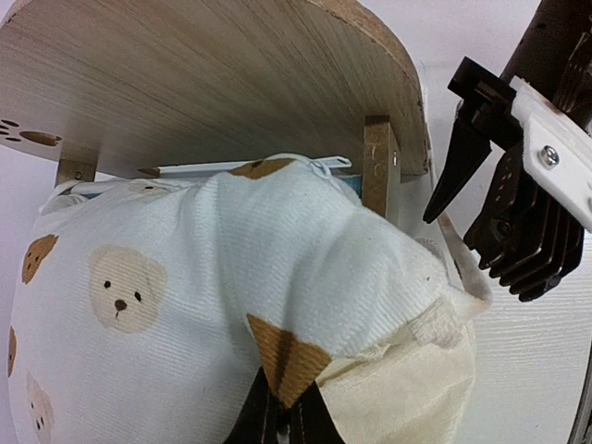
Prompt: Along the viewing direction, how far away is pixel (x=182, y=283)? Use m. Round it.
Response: About 0.11 meters.

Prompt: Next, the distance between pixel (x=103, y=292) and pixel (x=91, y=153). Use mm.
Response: About 218 millimeters.

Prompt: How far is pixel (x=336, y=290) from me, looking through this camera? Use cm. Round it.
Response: About 8 centimeters.

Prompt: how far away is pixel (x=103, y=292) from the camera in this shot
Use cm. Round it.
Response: About 11 centimeters.

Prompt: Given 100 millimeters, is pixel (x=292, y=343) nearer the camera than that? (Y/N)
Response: Y.

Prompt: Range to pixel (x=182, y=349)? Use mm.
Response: About 101 millimeters.

